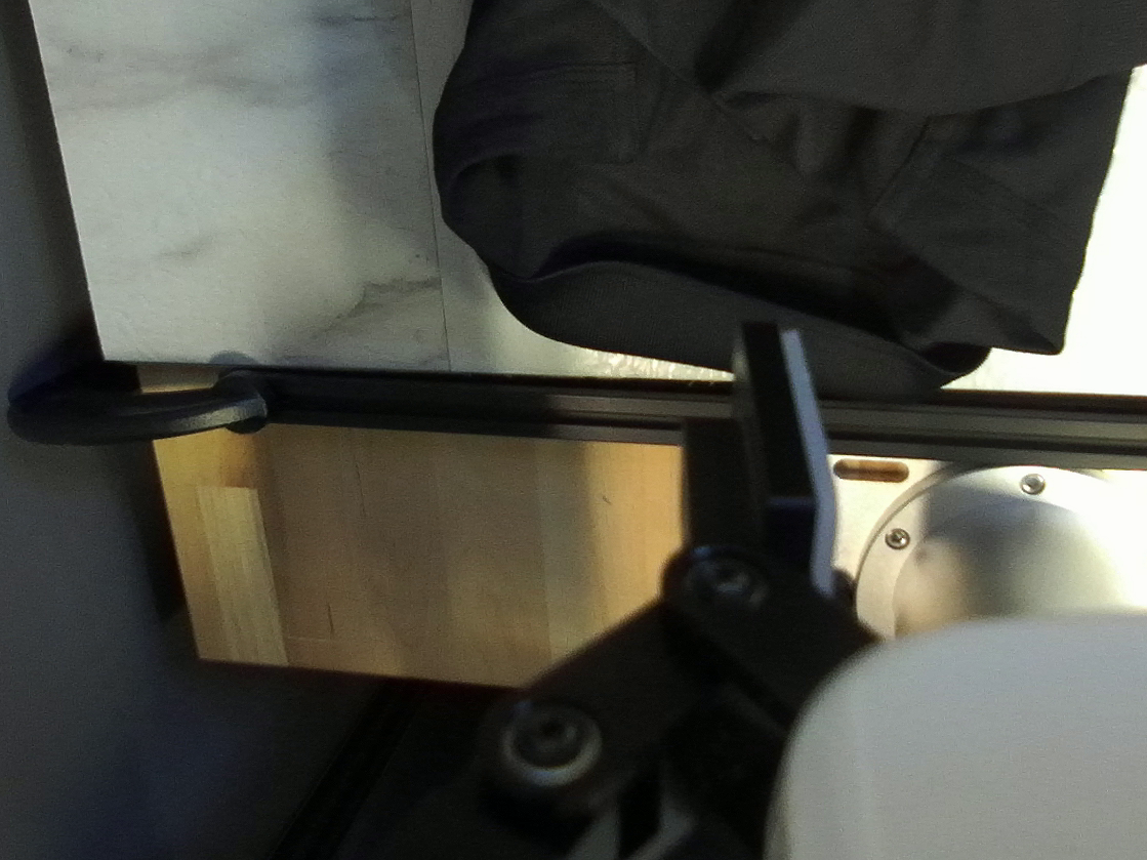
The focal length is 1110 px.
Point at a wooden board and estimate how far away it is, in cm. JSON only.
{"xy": [395, 553], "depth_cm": 50.6}
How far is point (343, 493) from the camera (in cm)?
49.9
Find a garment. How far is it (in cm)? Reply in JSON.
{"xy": [825, 3], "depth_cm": 33.3}
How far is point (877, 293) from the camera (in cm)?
38.5
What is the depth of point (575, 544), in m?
0.486
